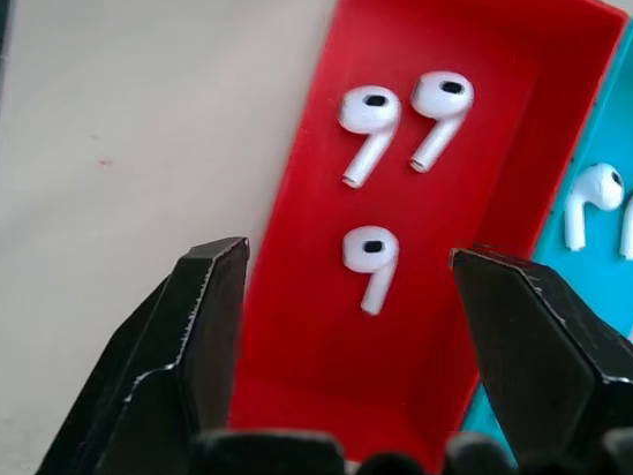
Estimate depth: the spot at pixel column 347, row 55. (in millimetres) 149
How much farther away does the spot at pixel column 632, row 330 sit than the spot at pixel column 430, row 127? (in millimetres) 26
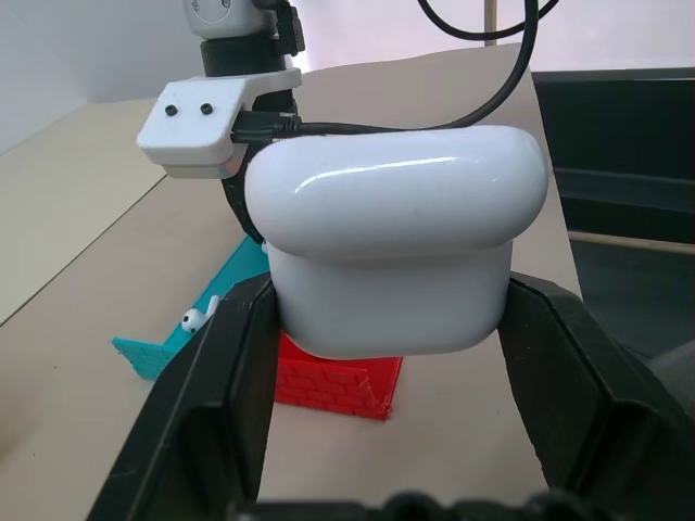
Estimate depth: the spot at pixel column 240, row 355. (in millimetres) 67
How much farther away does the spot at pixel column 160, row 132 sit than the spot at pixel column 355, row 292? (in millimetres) 104
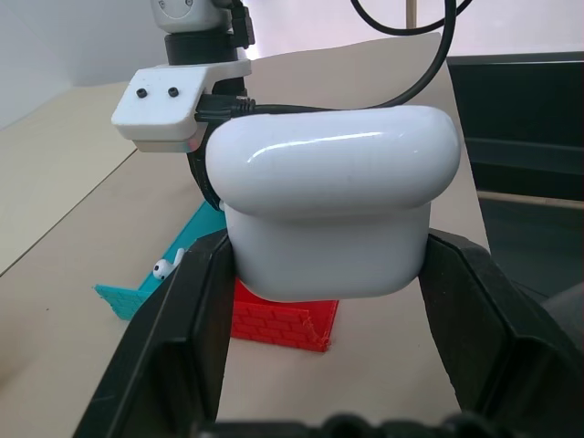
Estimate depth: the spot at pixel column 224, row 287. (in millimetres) 82
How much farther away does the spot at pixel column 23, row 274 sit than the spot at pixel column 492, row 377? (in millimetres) 236
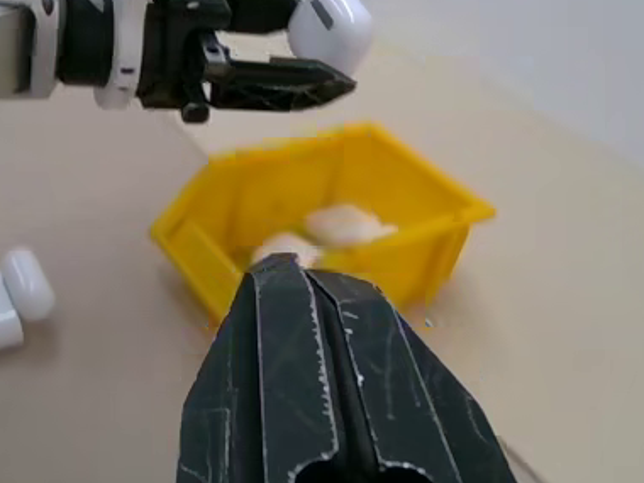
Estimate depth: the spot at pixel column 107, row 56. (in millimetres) 277
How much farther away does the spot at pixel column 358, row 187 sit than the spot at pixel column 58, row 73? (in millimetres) 196
